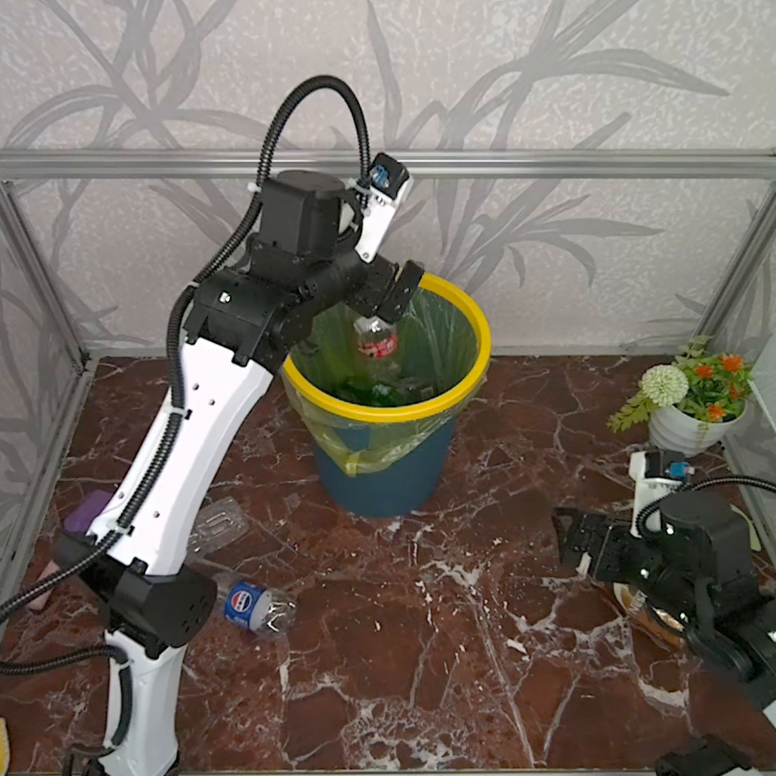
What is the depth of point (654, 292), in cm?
120.1
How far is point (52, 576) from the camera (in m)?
0.459
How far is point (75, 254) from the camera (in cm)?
110.9
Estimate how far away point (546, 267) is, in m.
1.148
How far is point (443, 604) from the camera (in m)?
0.922
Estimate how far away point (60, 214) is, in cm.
105.3
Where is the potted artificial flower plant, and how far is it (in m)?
(686, 403), 0.999 m
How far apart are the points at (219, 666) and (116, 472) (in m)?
0.384
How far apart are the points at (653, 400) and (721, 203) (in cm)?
34.9
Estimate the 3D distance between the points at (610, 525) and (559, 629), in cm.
30.2
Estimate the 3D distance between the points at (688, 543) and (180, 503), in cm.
42.6
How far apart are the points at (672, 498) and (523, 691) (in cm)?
39.1
